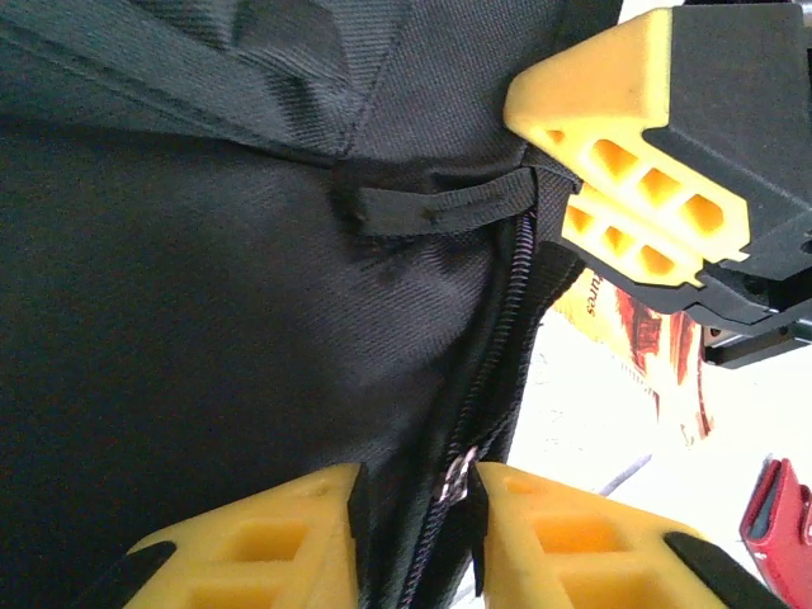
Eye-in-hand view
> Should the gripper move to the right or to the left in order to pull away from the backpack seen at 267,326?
right
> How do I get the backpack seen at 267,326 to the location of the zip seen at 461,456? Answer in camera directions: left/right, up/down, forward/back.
right 3.7 cm; down 2.7 cm; forward 1.1 cm
